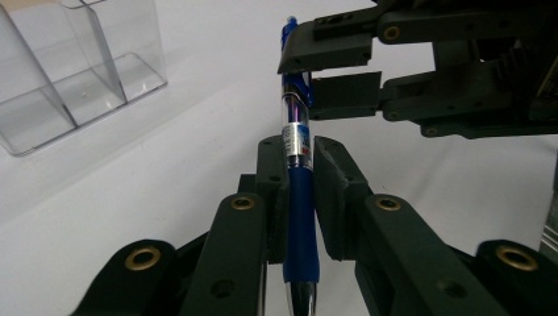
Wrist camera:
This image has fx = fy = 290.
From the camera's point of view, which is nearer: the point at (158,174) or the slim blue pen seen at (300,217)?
the slim blue pen seen at (300,217)

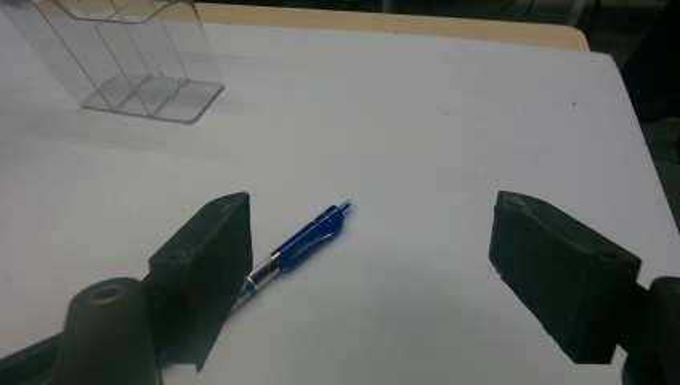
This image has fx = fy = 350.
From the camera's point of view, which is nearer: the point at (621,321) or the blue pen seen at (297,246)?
the point at (621,321)

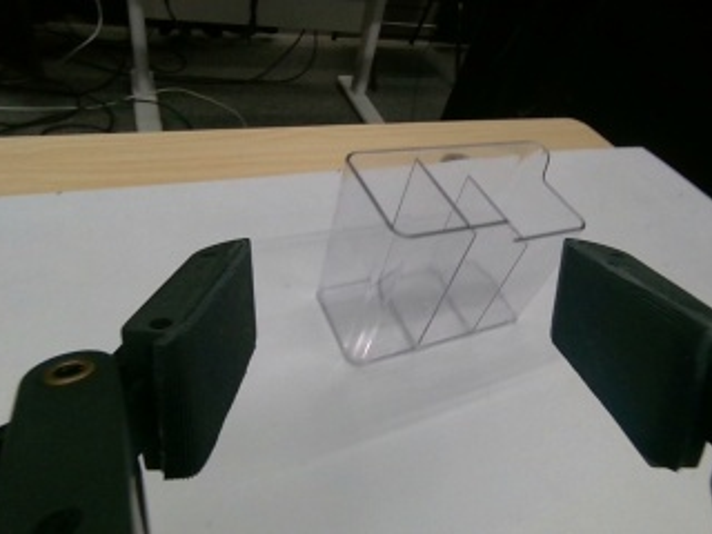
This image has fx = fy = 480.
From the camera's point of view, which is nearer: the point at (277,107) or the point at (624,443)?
the point at (624,443)

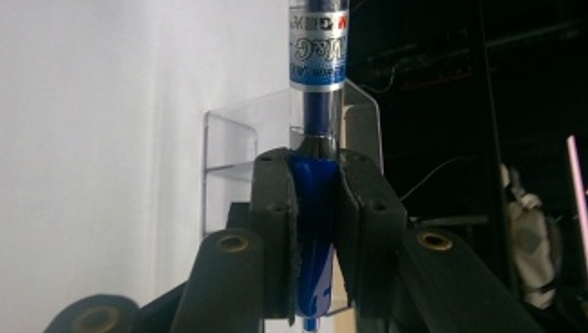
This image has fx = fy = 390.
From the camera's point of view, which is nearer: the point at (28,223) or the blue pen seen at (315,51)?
the blue pen seen at (315,51)

